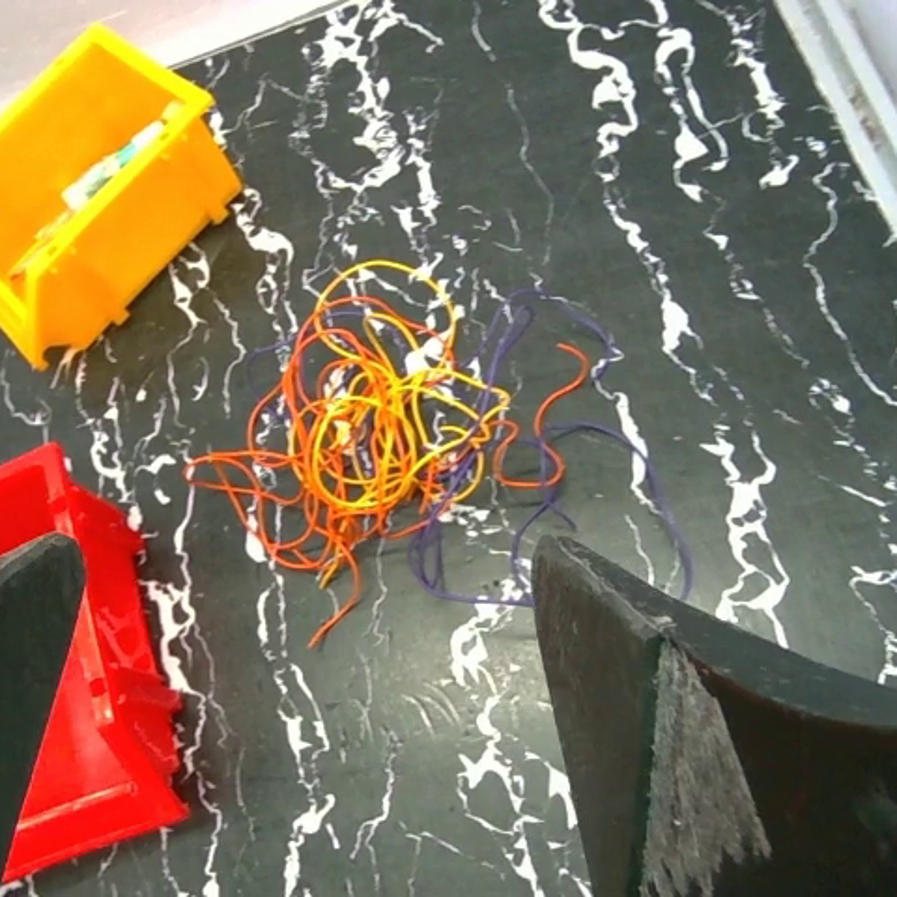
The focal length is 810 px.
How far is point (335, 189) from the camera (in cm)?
49.9
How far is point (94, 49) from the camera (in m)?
0.49
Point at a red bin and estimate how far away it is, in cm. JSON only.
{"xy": [101, 798], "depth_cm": 35.9}
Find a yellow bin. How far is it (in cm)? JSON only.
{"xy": [53, 262], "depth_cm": 43.7}
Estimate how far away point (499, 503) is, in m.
0.40
